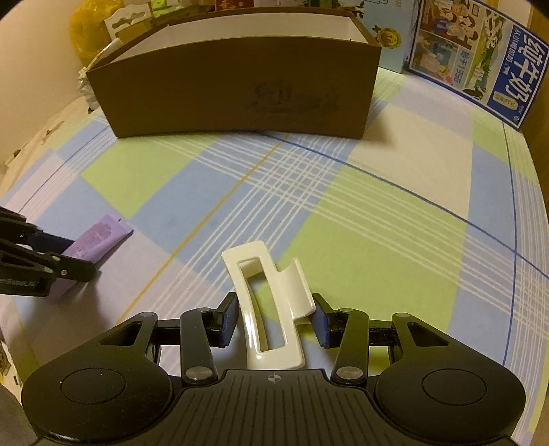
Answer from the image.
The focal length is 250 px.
3D dist the point at (400,238) to the point at (240,130) (centimeters) = 21.0
the point at (96,152) distance from lens (centimeters) = 29.1
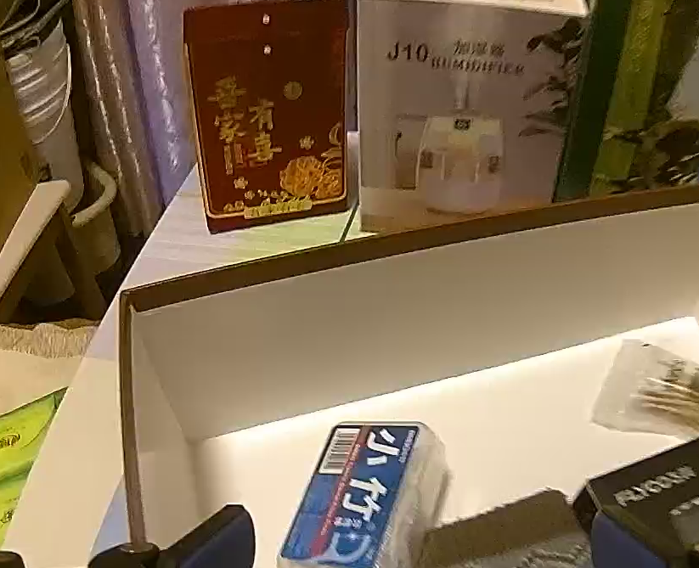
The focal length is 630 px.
3D dist the point at (402,17) to the point at (200,80) (centimeters) = 13.2
the point at (324,291) distance from lens (centimeters) = 28.5
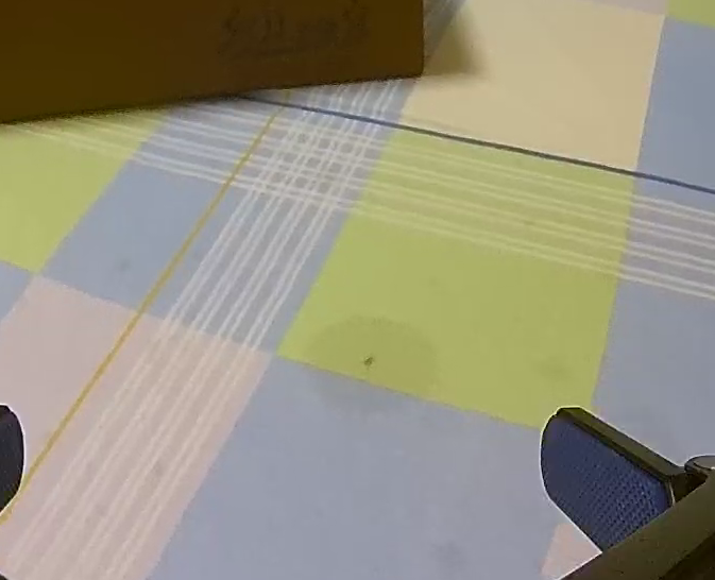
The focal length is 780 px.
3D dist the point at (296,421) to the point at (694,405) (centimeters) = 18.1
the point at (189,369) distance from lens (centimeters) = 36.8
